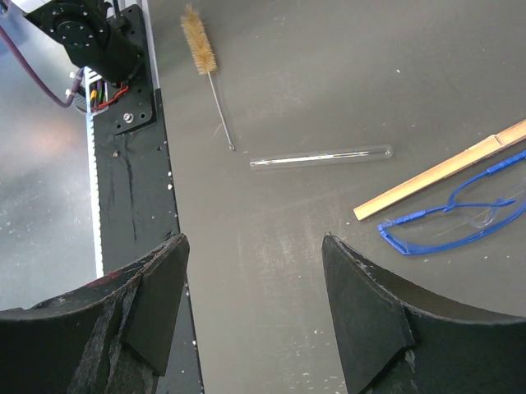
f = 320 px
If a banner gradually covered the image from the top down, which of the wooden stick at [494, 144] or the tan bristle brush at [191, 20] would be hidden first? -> the tan bristle brush
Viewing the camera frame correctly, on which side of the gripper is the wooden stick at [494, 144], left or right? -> right
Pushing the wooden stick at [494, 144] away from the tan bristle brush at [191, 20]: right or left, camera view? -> right
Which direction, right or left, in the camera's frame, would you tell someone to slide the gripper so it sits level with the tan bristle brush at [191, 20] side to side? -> left
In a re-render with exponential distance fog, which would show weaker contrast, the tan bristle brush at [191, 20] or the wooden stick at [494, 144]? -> the tan bristle brush
